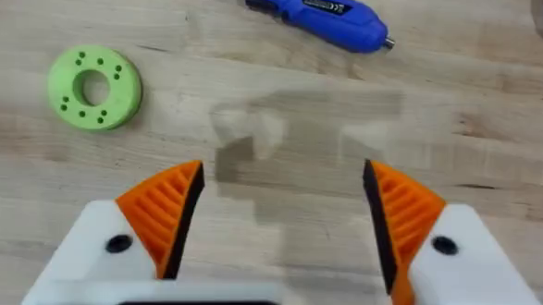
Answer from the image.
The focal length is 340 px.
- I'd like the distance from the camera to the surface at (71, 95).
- approximately 0.350 meters
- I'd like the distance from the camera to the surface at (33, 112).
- approximately 0.369 meters
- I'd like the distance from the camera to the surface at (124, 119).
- approximately 0.364 meters
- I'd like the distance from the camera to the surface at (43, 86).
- approximately 0.368 meters
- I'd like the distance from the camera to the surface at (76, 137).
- approximately 0.373 meters
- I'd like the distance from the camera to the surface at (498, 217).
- approximately 0.408 meters
